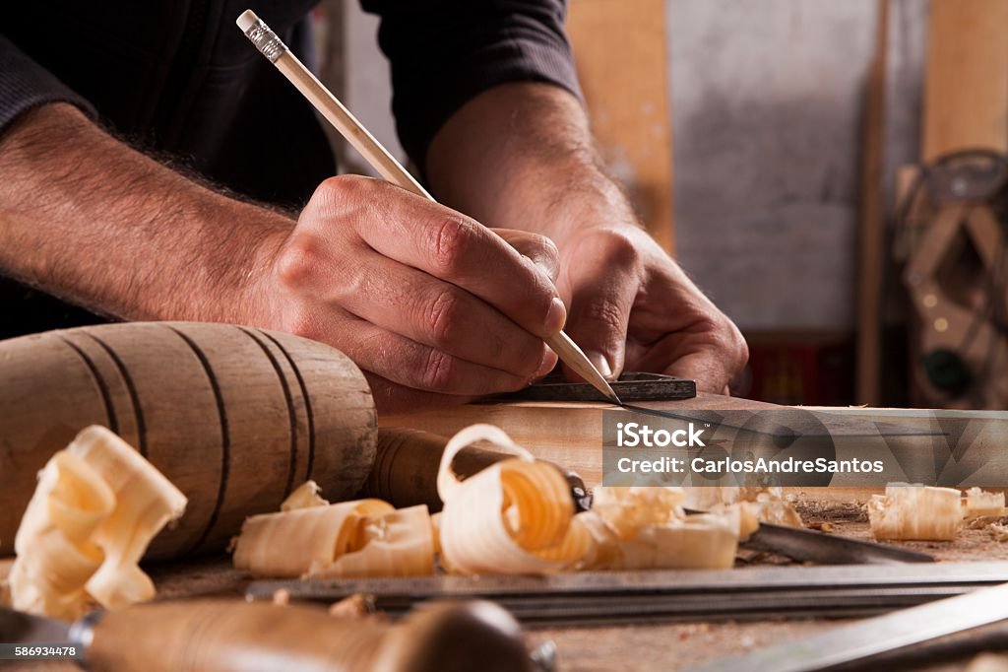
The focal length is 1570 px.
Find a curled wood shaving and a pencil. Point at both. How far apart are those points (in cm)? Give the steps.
Curled wood shaving: pixel (338, 542), depth ≈ 45.1 cm
Pencil: pixel (383, 161), depth ≈ 58.2 cm
Difference in the image plane ≈ 12.4 cm
Depth difference = 58.2 − 45.1 = 13.1 cm
Distance = √(difference in the image plane² + depth difference²) = √(12.4² + 13.1²) = 18.0 cm
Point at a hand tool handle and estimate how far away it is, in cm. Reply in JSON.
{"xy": [303, 639], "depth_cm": 35.8}
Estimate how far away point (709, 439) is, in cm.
51.7
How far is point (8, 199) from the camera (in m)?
0.666
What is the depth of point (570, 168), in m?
0.832
